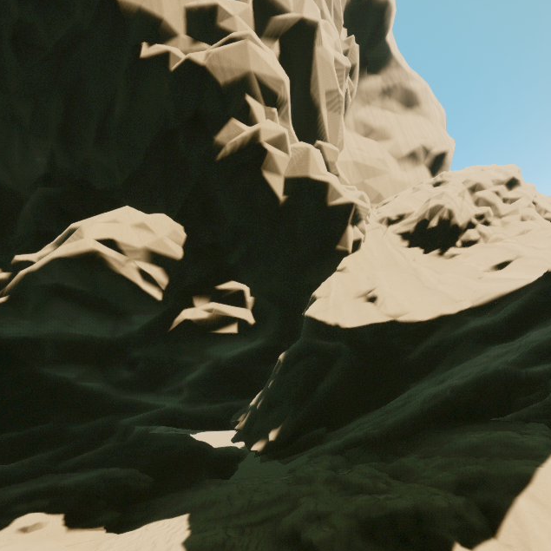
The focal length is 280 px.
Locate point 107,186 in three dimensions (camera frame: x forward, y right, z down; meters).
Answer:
(13.43, -8.16, -4.29)

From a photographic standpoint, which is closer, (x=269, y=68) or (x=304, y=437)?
(x=304, y=437)

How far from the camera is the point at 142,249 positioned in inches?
379

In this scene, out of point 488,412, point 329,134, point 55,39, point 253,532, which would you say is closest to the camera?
point 253,532

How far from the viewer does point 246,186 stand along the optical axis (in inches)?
449

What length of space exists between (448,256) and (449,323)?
5.74 metres

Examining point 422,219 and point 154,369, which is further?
point 422,219

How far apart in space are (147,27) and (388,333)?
1506cm

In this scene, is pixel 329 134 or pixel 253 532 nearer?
pixel 253 532

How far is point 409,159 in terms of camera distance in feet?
74.6

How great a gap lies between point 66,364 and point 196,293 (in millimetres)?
6105

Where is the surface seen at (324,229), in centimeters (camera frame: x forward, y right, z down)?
(1217, 217, -201)

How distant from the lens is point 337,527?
8.07 metres

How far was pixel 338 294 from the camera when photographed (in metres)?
9.64

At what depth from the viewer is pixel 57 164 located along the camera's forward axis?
42.9ft

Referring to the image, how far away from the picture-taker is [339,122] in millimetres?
17431

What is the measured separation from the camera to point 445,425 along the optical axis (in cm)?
1416

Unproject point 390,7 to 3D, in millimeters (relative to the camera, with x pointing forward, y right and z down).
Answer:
(21784, 8989, -21043)

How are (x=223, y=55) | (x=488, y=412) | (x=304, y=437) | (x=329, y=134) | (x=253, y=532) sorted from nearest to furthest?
(x=304, y=437)
(x=253, y=532)
(x=223, y=55)
(x=488, y=412)
(x=329, y=134)

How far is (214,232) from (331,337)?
6.65 metres

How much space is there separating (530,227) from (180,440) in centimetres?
1967

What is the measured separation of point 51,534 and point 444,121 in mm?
37812

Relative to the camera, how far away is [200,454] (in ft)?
49.0
